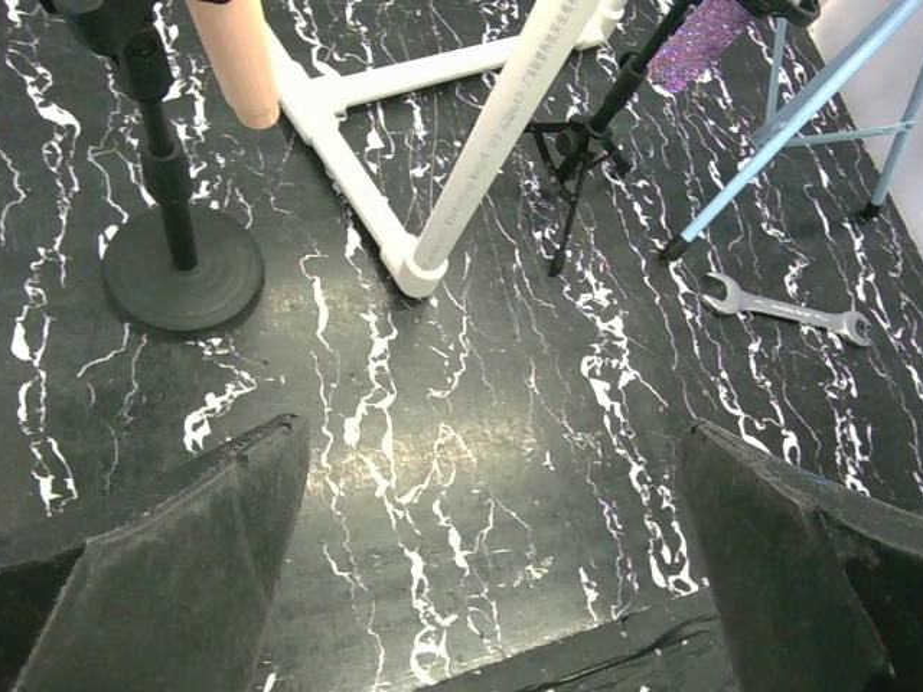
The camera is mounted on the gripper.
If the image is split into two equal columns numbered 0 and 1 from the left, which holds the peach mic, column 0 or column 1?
Column 0
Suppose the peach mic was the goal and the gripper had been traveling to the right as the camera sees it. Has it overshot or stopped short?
Overshot
